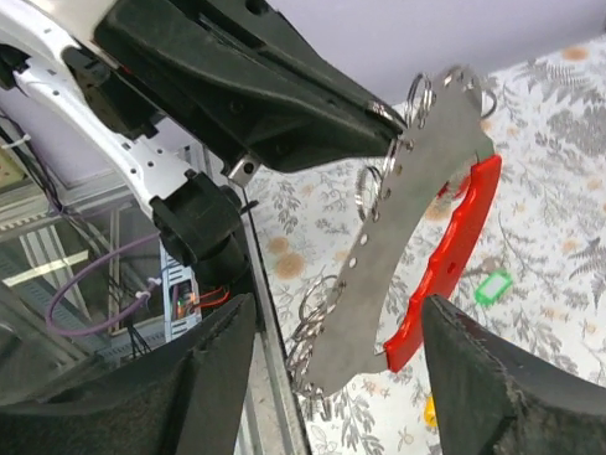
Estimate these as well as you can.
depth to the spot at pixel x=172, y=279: 65 centimeters
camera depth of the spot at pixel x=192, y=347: 10 centimeters
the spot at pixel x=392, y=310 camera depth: 53 centimeters
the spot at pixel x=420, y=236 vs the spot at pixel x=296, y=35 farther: The spot at pixel x=420, y=236
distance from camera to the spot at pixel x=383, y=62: 81 centimeters
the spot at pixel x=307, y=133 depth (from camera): 22 centimeters
